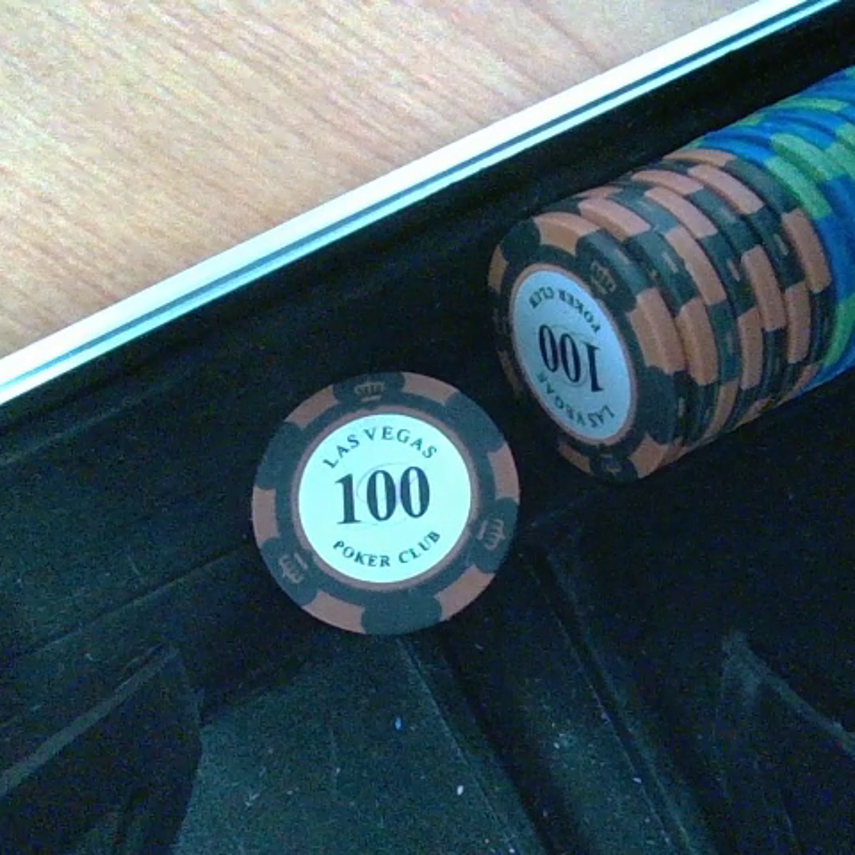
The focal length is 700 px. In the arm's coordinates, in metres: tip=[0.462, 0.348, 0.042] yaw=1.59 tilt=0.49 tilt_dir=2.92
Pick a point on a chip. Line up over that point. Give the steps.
Chip: at (385, 490)
Spot straight below the gripper: (440, 633)
Error right in the image ≈ -0.010 m
Error up in the image ≈ 0.024 m
Image right, in the arm's axes = (cos(yaw), sin(yaw)) = (cos(1.59), sin(1.59)) = (-0.019, 1.000)
Image up, in the arm's axes = (-sin(yaw), cos(yaw)) = (-1.000, -0.019)
Move = error right × image right + error up × image up = -0.010 × (-0.019, 1.000) + 0.024 × (-1.000, -0.019) = (-0.024, -0.010) m
New position = tip + move = (0.462, 0.348) + (-0.024, -0.010) = (0.438, 0.338) m
Distance to move = √((-0.024)² + (-0.010)²) = 0.026 m
Lined up to begin with (within 0.02 m)? 0.026 ≥ 0.02, so no
